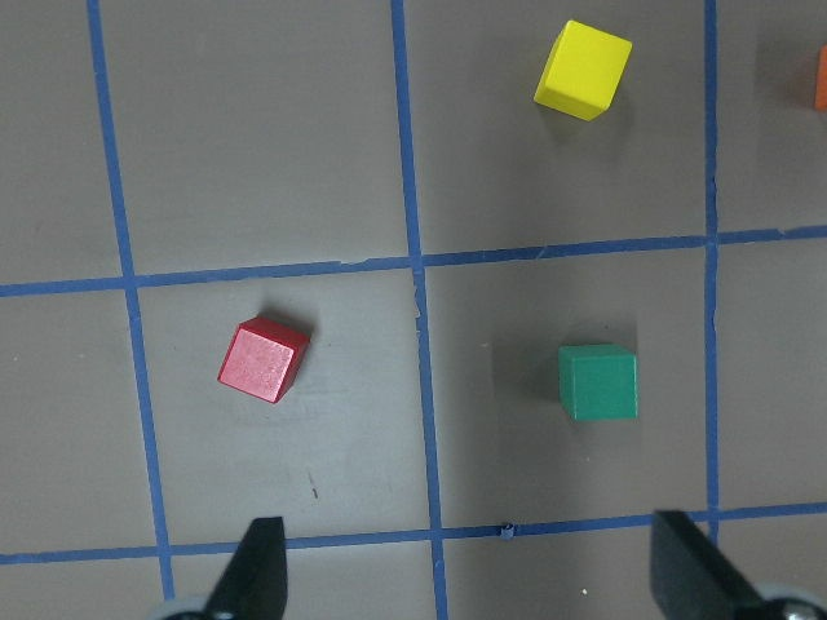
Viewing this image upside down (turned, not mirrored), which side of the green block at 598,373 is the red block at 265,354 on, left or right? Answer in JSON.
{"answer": "right"}
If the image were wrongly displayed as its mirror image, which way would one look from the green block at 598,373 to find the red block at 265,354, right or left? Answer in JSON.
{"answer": "right"}
